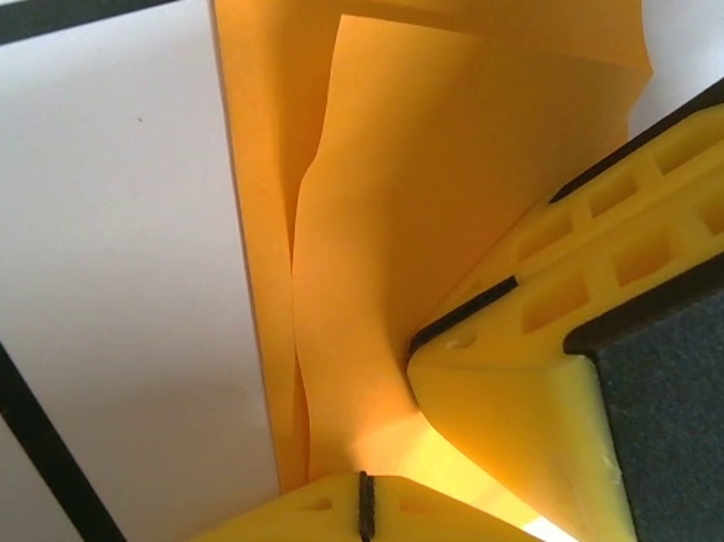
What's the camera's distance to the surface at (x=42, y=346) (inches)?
2.7 inches.

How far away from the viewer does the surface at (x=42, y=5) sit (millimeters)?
67 millimeters.

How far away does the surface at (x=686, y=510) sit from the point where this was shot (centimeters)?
6.8 centimeters.

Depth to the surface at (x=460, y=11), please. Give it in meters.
0.104 meters.

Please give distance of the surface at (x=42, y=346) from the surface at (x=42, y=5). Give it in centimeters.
4.0 centimeters.

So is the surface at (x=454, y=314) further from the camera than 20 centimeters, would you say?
No.

